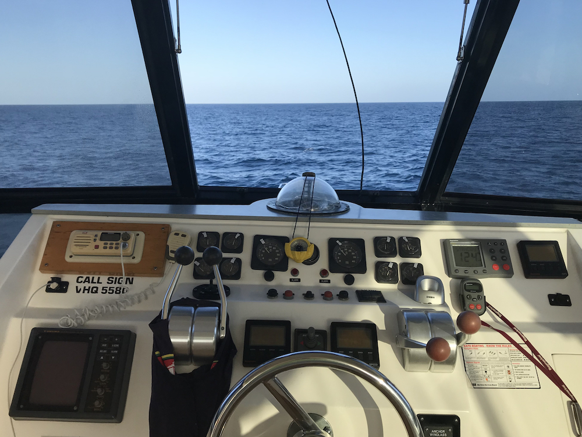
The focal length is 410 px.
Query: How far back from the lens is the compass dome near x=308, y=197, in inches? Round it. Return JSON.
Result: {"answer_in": 42}
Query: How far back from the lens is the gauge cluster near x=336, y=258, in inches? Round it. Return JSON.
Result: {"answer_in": 37}
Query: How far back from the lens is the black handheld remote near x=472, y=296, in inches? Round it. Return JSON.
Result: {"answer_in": 36}
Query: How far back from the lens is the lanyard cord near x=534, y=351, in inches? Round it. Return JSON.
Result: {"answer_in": 34}
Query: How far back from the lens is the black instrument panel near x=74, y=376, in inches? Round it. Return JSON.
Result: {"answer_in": 32}
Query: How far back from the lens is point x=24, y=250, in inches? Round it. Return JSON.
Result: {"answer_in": 37}
